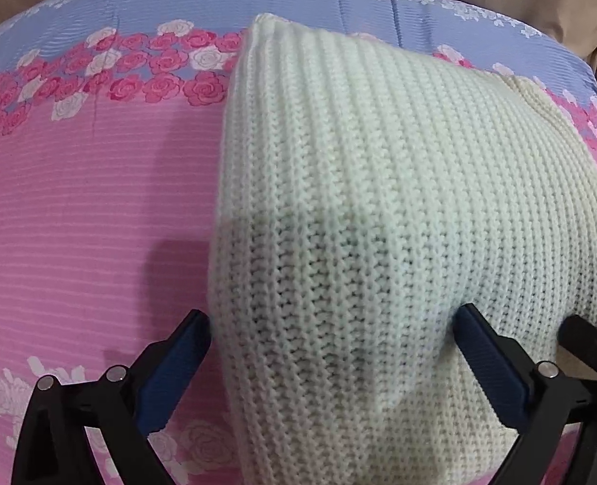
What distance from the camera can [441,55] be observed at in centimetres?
23.3

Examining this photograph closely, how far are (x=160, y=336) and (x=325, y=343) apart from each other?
3.07 inches

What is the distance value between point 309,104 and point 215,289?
0.232ft

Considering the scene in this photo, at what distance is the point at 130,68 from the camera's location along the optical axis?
17.5cm

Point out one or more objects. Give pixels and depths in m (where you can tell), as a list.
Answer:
- white knitted sweater [409,246]: 0.086 m
- pink flowered bed cover [65,222]

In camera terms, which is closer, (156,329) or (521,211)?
(521,211)

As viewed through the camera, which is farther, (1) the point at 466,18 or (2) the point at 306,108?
(1) the point at 466,18

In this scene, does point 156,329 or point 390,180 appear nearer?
point 390,180

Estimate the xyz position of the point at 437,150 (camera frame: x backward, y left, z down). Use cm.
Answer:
(-9.7, -5.1, -3.3)

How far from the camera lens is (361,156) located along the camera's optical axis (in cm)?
9.0

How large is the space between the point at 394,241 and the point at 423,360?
4.5 cm

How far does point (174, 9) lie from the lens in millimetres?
208

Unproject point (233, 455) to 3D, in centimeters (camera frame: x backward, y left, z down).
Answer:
(-10.2, 3.0, 9.2)

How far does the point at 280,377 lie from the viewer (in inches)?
3.37

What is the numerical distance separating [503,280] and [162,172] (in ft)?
0.56

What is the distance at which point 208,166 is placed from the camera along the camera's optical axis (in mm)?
152

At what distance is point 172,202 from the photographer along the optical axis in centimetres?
14.2

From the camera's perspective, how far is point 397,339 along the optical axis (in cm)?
8.7
